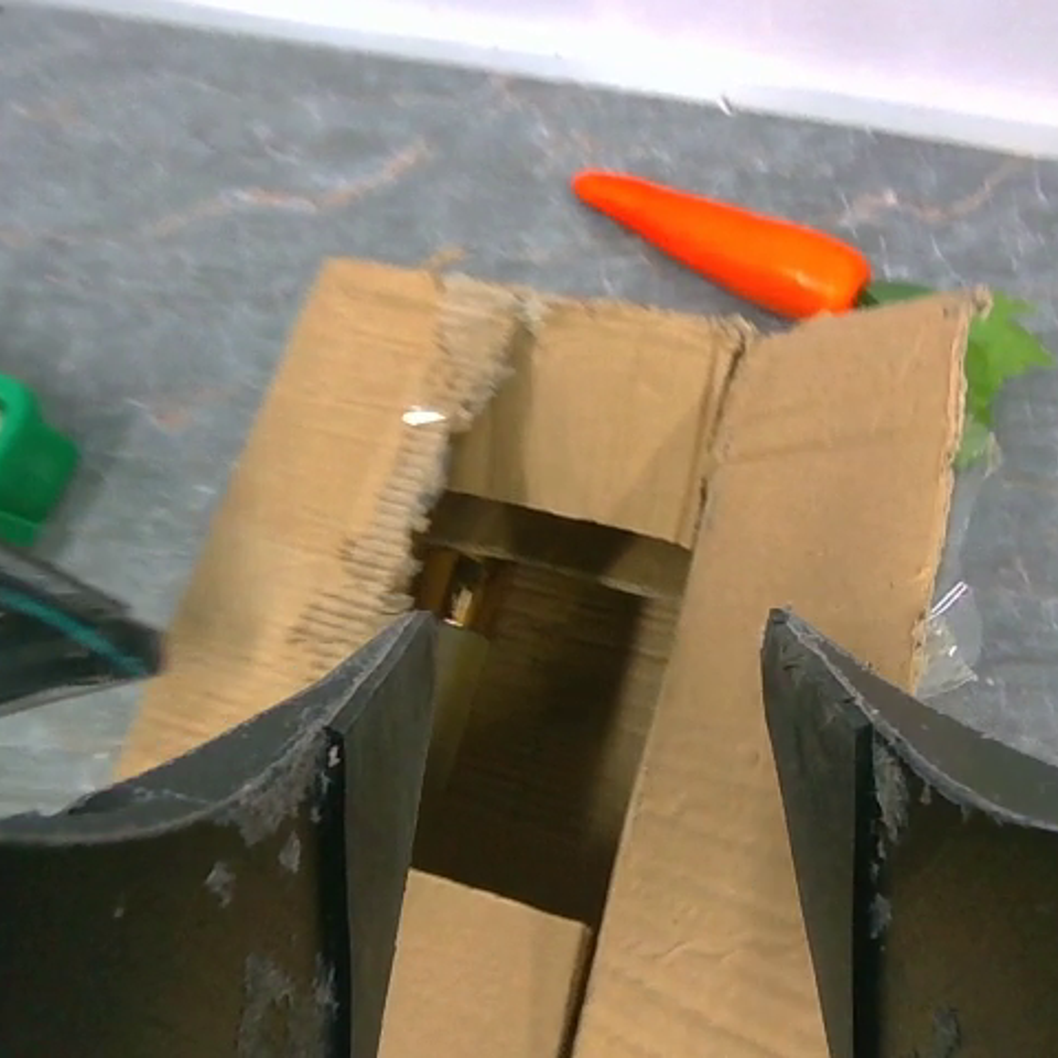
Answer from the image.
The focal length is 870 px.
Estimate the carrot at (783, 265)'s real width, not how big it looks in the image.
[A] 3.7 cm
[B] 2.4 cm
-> [A] 3.7 cm
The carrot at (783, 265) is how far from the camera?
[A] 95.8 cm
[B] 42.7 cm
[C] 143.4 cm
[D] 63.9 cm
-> [B] 42.7 cm
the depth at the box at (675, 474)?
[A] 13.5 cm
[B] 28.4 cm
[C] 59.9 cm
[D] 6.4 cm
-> [B] 28.4 cm
